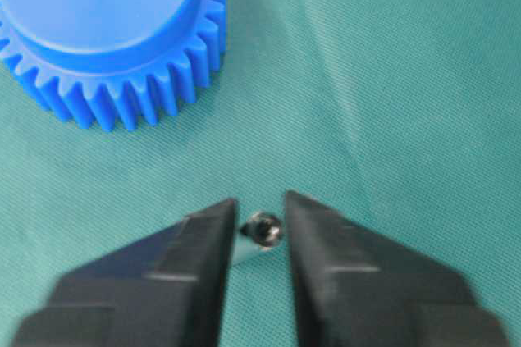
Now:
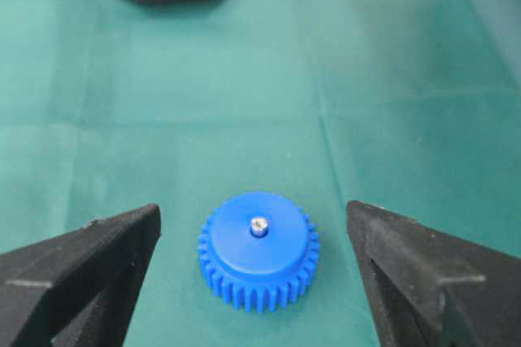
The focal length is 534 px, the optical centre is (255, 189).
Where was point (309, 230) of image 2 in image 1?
out of view
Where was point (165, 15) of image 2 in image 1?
out of view
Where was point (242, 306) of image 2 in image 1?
[94, 121]
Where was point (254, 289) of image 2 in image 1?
[103, 86]
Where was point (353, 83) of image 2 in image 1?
out of view
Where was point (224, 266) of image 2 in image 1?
[33, 45]
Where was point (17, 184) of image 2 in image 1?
out of view
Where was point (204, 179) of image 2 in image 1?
out of view
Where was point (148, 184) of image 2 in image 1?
out of view
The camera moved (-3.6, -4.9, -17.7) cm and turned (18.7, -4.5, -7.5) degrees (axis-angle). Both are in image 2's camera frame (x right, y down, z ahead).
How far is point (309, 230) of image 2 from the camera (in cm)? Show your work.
In image 1: out of view, so can't triangulate
Estimated depth ≈ 39.9 cm
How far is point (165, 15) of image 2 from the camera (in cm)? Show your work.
In image 1: out of view, so can't triangulate
Estimated depth ≈ 59.3 cm
